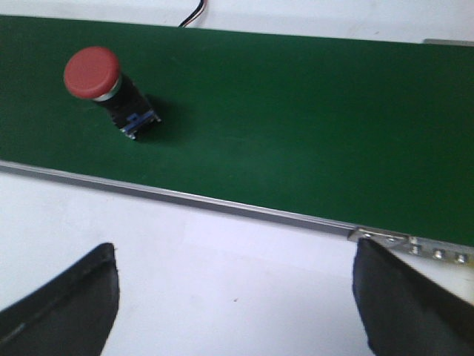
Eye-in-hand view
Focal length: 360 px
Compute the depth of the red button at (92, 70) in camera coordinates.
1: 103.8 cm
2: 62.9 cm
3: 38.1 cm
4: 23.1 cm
4
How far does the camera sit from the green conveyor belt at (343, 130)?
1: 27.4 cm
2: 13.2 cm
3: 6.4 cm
1
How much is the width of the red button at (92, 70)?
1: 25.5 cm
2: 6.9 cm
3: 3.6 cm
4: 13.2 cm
3
